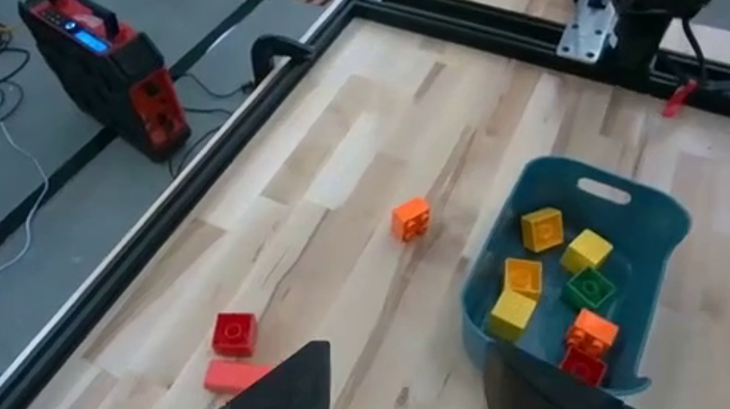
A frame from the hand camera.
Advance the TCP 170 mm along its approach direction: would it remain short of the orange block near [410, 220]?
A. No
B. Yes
B
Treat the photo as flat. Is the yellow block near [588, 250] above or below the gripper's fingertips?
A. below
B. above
B
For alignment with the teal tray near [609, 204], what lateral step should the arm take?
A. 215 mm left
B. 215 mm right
B
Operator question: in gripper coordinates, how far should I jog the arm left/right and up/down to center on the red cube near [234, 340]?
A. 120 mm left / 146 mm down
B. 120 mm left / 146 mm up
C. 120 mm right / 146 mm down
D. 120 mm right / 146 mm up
A
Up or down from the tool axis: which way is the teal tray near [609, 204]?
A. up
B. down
B
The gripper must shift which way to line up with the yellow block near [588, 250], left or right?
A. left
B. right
B
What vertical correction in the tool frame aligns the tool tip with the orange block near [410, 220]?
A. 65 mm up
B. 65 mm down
B
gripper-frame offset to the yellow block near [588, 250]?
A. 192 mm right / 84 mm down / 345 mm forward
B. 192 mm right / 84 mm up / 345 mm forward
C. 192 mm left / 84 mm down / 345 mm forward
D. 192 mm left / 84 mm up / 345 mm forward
A
